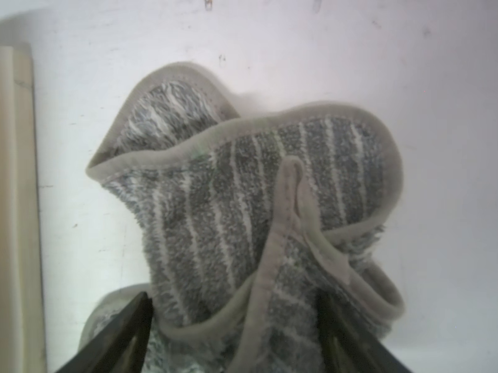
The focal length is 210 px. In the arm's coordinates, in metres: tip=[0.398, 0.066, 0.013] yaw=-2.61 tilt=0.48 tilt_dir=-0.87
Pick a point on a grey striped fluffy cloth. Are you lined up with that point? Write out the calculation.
Grey striped fluffy cloth: at (262, 201)
Where the gripper would land: (229, 291)
Error right in the picture ~ 0.016 m
Error up in the picture ~ 0.044 m
Picture right, in the arm's axes = (cos(yaw), sin(yaw)) = (cos(-2.61), sin(-2.61)) = (-0.862, -0.507)
Picture up, in the arm's axes = (-sin(yaw), cos(yaw)) = (0.507, -0.862)
Move = error right * picture right + error up * picture up = 0.016 * (-0.862, -0.507) + 0.044 * (0.507, -0.862) = (0.009, -0.046) m
Target = tip + move = (0.398, 0.066) + (0.009, -0.046) = (0.407, 0.020) m
Length of the move = sqrt(0.009**2 + (-0.046)**2) = 0.047 m
Lined up (within 0.02 m)? 0.047 >= 0.02, so no
